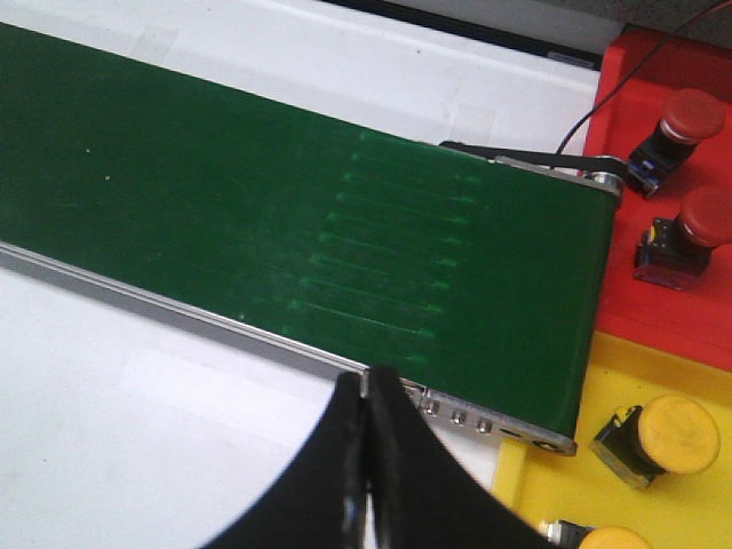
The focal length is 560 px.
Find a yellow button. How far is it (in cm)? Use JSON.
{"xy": [677, 429], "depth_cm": 28.0}
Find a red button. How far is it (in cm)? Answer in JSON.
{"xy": [694, 113], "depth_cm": 35.4}
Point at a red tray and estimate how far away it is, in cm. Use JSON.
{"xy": [687, 323], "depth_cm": 37.7}
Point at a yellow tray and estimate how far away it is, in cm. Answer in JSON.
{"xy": [684, 511], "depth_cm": 33.1}
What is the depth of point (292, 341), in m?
0.31
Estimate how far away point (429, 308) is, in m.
0.31
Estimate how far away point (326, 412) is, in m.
0.09
